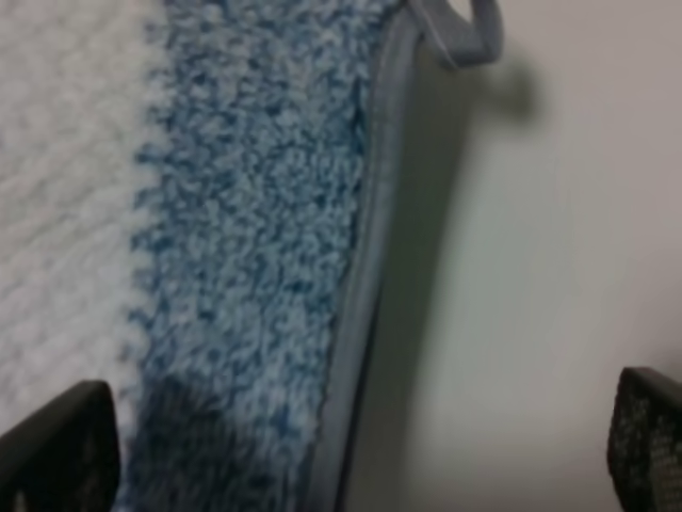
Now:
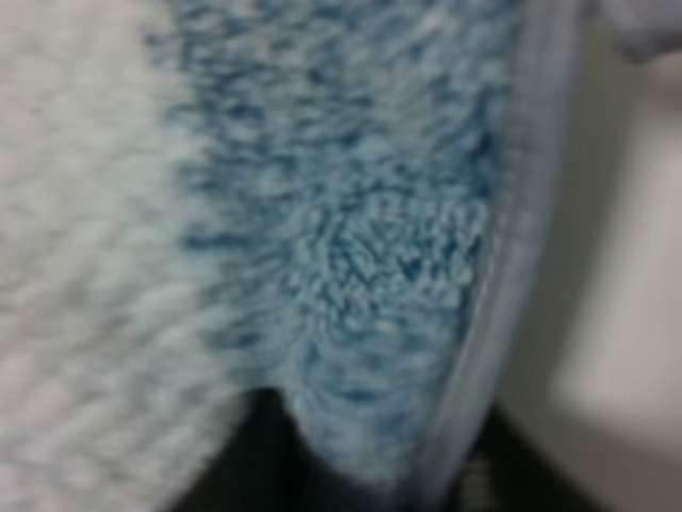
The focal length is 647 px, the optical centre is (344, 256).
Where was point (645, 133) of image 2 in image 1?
[535, 133]
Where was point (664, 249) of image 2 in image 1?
[545, 207]
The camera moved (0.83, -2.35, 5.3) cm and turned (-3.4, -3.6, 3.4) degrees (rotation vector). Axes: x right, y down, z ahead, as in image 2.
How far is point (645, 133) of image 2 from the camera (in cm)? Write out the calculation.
In image 1: (535, 133)
Lens distortion: small
Without the rotation = (535, 133) rotated by (3.4, 3.6, -3.4) degrees = (574, 77)
Parallax in x = 574 - 645 = -71 px
Pixels from centre = 574 - 344 = 230 px
Depth = (focal length * move right - pixels from centre * move ahead) / parallax = (647 * 0.83 - 230 * 5.3) / (-71) = (537.01 - 1219) / (-71) = -681.99 / (-71) = 9.6 cm
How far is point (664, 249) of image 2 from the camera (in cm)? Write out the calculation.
In image 1: (545, 207)
Lens distortion: small
Without the rotation = (545, 207) rotated by (3.4, 3.6, -3.4) degrees = (588, 153)
Parallax in y = 153 - 249 = -96 px
Pixels from centre = 153 - 256 = -103 px
Depth = (focal length * move down - pixels from centre * move ahead) / parallax = (647 * (-2.35) - (-103) * 5.3) / (-96) = (-1520.45 - (-545.9)) / (-96) = -974.55 / (-96) = 10.2 cm
